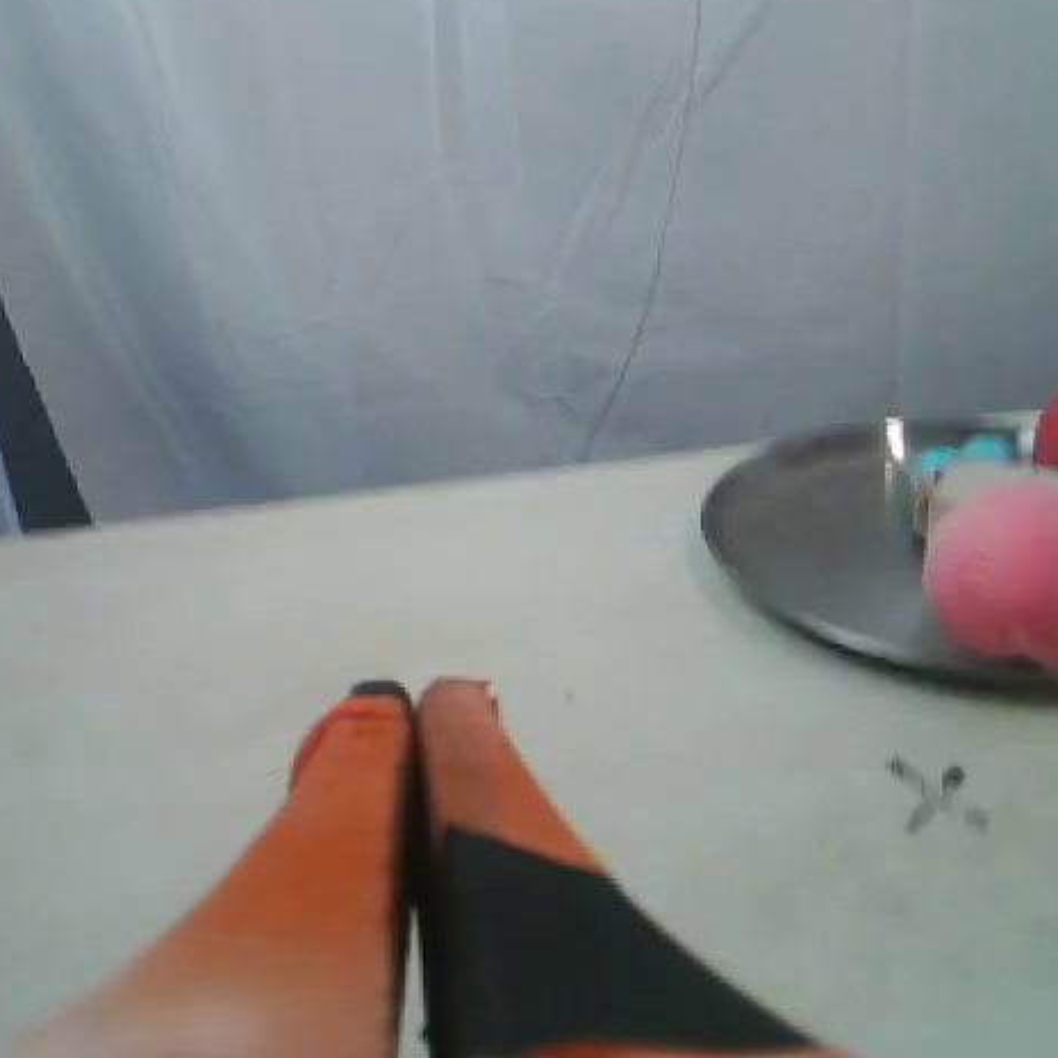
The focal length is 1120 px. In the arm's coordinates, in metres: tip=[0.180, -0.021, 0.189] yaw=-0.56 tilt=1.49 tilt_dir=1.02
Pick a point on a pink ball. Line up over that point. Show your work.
Pink ball: pixel (1031, 574)
Going straight down, the gripper lands: below the image
Gap right in the image ≈ 0.227 m
Gap up in the image ≈ 0.289 m
Image right, in the arm's axes = (cos(yaw), sin(yaw)) = (cos(-0.56), sin(-0.56)) = (0.847, -0.531)
Image up, in the arm's axes = (-sin(yaw), cos(yaw)) = (0.531, 0.847)
Move = gap right · image right + gap up · image up = 0.227 · (0.847, -0.531) + 0.289 · (0.531, 0.847) = (0.346, 0.124) m
New position = tip + move = (0.180, -0.021) + (0.346, 0.124) = (0.526, 0.103) m
Length of the move = √(0.346² + 0.124²) = 0.368 m
Lined up before the move (within 0.02 m)? 0.368 ≥ 0.02, so no
